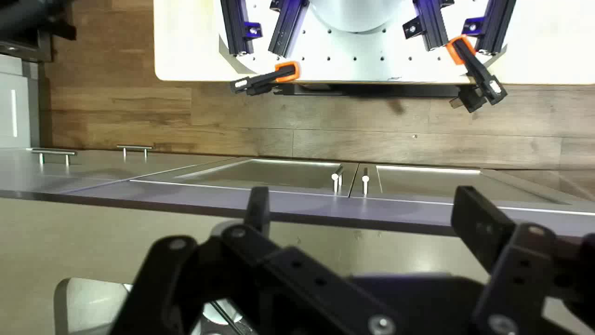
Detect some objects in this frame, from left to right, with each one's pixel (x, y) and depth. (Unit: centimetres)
gray cabinet: [19, 126]; 132.1 cm
metal sink: [82, 306]; 48.7 cm
black aluminum profile: [239, 32]; 45.2 cm
black aluminum profile: [290, 28]; 45.3 cm
perforated metal plate: [323, 52]; 45.7 cm
black aluminum profile: [429, 23]; 42.1 cm
black aluminum profile: [490, 30]; 41.2 cm
white table: [547, 42]; 42.4 cm
gray cabinet: [580, 184]; 112.3 cm

